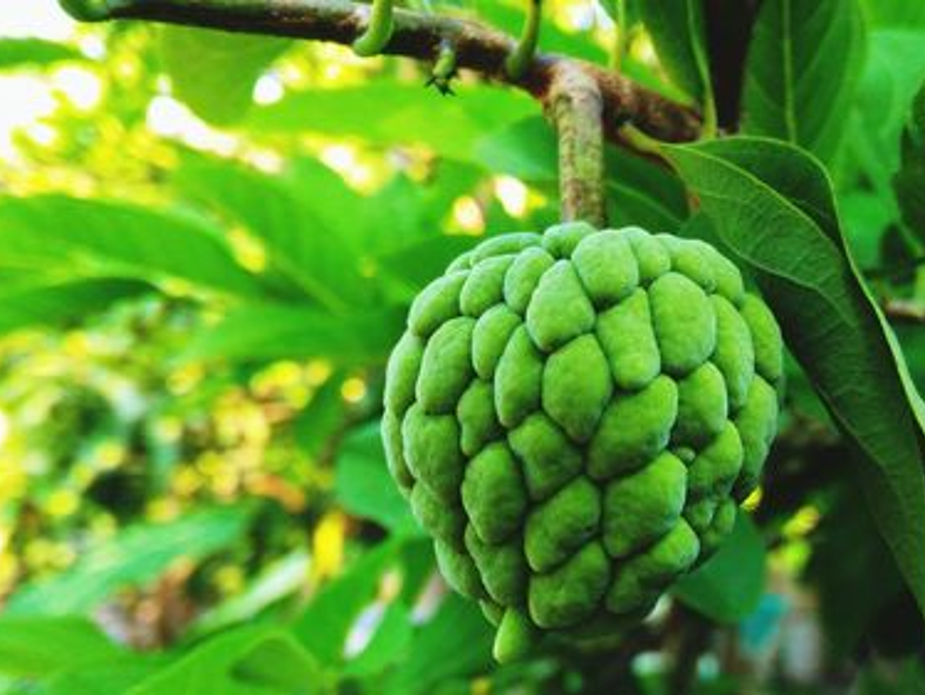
(1) How broad is the fruit stem at (579, 144)?
Solution: 9 millimetres
(2) How broad is the sugar apple fruit at (582, 421)?
Solution: 78 millimetres
(3) Give an estimate of the overall length of the fruit stem at (579, 144).
Solution: 30 millimetres
(4) how far away is the sugar apple fruit at (582, 421) from the camera in this shot
Solution: 312 millimetres
